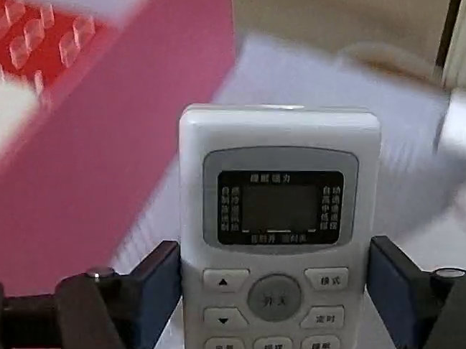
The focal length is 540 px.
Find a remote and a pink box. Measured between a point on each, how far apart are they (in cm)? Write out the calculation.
Remote: pixel (277, 184), depth ≈ 11.7 cm
Pink box: pixel (54, 210), depth ≈ 20.9 cm
Difference in the image plane ≈ 9.3 cm
Depth difference = 20.9 - 11.7 = 9.2 cm
Distance = √(difference in the image plane² + depth difference²) = √(9.3² + 9.2²) = 13.1 cm
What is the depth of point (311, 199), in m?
0.119
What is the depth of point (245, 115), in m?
0.115
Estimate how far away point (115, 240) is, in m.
0.266
